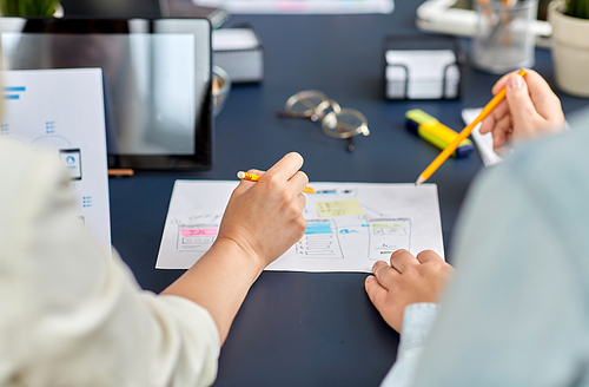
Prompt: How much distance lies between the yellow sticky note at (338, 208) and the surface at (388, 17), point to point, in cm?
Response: 57.3 centimetres

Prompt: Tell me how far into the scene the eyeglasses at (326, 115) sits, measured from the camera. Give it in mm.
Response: 1181 millimetres

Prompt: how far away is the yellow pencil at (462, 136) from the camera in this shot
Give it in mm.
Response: 1042 millimetres

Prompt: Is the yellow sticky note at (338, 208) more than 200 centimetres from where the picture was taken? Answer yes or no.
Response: no

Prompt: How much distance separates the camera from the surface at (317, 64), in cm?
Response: 132.2 centimetres

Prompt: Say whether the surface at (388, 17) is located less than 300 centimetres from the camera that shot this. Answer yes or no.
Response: yes

